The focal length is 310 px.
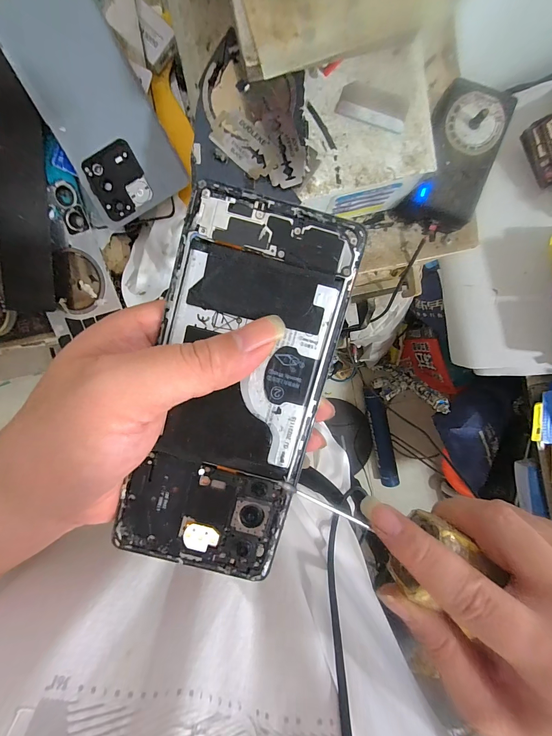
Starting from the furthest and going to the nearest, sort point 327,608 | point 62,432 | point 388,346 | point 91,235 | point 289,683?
1. point 388,346
2. point 91,235
3. point 327,608
4. point 289,683
5. point 62,432

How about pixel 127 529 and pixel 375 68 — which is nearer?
pixel 127 529

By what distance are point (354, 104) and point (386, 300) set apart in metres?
0.698

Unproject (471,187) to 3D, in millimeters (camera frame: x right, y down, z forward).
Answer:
(141, -131, 224)

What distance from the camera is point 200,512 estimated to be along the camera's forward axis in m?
0.140

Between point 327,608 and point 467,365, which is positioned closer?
point 327,608

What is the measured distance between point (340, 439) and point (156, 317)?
127.1cm

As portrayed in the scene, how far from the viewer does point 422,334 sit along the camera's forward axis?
3.390ft

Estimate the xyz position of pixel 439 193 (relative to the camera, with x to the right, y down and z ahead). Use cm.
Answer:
(12.0, -12.8, 22.7)

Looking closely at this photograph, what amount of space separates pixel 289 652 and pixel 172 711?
69 millimetres

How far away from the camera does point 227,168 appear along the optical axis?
181 millimetres

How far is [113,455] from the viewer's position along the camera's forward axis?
4.05 inches

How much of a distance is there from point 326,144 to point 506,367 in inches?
30.87

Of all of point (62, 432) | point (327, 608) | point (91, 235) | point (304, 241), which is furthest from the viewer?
point (91, 235)

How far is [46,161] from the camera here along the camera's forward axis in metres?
0.236

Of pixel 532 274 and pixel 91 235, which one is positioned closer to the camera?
pixel 91 235

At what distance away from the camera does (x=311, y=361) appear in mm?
134

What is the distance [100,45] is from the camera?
0.215 metres

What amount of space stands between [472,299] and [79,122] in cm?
80.6

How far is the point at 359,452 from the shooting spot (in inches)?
51.94

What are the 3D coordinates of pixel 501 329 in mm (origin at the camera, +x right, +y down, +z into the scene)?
(529, -91, 729)

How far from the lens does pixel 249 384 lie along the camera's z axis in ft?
0.438

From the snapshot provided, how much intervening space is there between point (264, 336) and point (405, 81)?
6.97 inches
